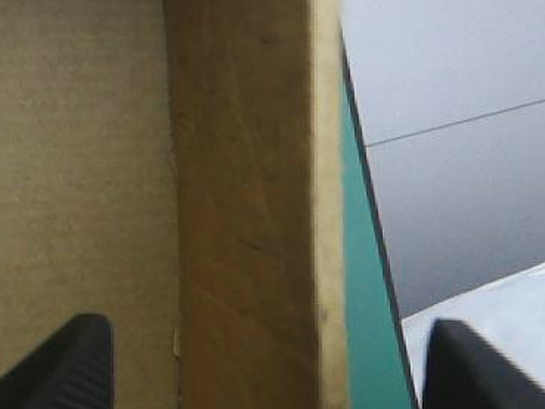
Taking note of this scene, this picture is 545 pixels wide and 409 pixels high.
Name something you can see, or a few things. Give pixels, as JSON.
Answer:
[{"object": "upright wall", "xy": [250, 152]}]

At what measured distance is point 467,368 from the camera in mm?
103

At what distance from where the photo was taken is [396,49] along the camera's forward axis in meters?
0.371

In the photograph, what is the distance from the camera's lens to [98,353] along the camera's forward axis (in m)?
0.111

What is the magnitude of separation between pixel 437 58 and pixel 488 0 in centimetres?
4.3

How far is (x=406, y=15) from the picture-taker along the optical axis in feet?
1.222

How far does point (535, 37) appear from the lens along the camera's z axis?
0.393m

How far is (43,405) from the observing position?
0.090m

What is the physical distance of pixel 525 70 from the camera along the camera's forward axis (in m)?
0.391

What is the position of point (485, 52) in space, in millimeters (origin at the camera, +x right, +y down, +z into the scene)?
(112, -80, 385)

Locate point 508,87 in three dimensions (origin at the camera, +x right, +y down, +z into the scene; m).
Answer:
(0.125, -0.062, 0.389)

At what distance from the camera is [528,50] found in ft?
1.286
